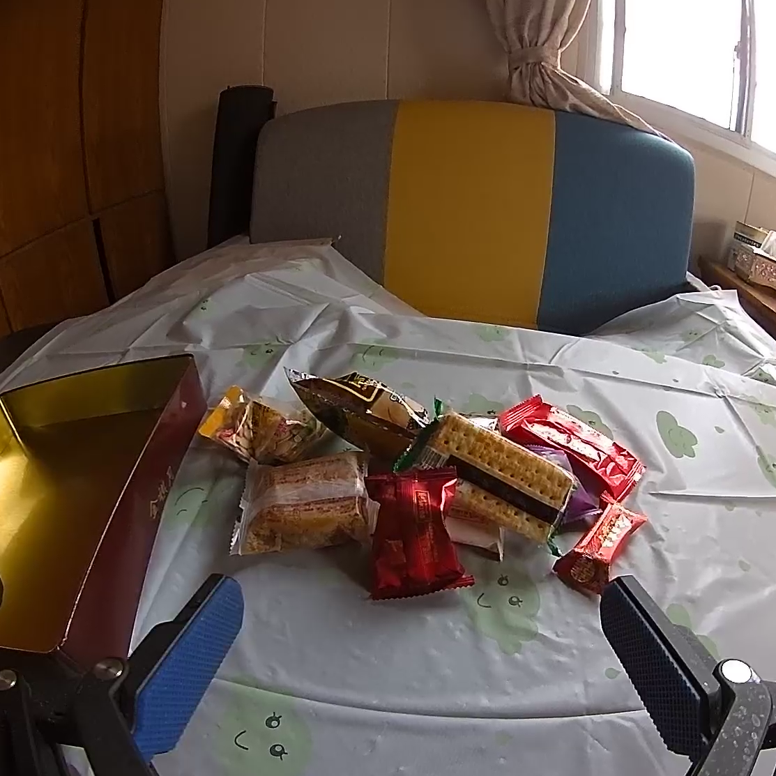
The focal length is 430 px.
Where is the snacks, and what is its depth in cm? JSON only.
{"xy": [425, 474], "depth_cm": 24.4}
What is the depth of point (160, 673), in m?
0.063
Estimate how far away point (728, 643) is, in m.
0.197
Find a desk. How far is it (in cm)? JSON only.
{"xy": [738, 494], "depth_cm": 30.1}
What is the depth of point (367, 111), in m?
0.799
